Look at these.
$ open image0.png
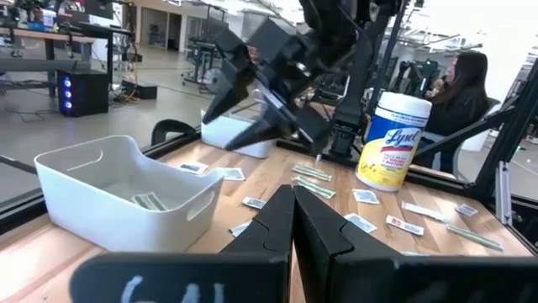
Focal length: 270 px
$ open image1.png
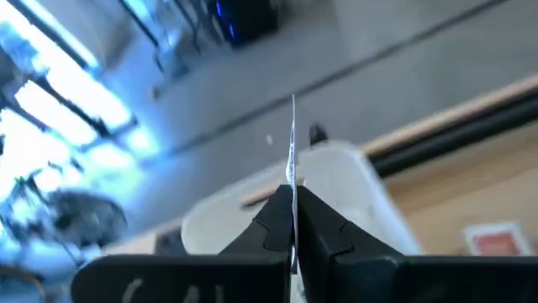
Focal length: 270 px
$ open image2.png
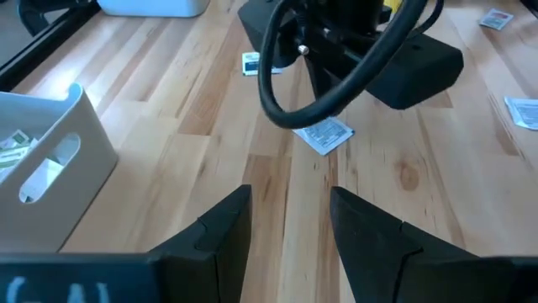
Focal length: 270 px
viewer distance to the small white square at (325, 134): 0.29 m
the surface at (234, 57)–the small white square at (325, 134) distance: 0.18 m
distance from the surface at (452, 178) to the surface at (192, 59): 0.34 m
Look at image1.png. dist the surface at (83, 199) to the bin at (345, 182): 1.87 m
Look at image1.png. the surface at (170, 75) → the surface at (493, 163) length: 3.18 m
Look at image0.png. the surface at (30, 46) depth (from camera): 2.92 m
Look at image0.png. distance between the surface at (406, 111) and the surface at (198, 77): 4.56 m
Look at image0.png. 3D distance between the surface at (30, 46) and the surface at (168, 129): 3.45 m
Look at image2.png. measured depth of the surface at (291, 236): 0.22 m
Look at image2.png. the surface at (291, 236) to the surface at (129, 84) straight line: 0.28 m
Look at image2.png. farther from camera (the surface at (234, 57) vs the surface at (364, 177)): the surface at (234, 57)
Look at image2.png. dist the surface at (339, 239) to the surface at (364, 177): 0.17 m
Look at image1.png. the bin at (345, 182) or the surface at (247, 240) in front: the surface at (247, 240)
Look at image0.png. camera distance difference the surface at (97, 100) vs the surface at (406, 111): 2.60 m
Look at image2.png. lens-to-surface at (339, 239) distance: 0.09 m
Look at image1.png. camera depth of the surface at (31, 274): 1.72 m
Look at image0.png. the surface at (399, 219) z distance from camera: 0.51 m
